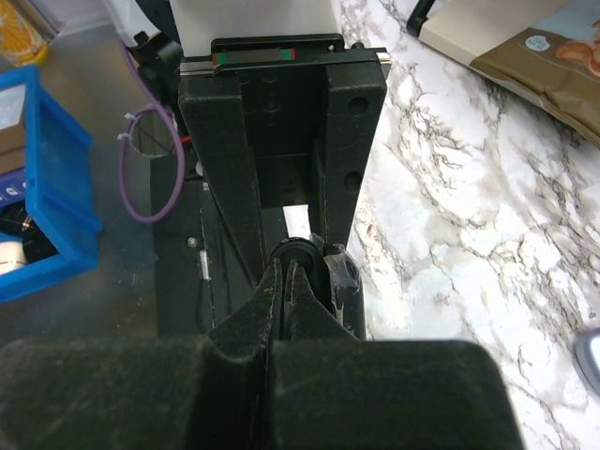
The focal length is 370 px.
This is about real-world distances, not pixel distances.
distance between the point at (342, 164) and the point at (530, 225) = 33.9 cm
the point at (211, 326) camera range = 39.2 cm
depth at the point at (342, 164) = 14.8 cm
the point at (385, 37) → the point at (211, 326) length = 46.1 cm
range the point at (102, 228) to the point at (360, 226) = 31.8 cm
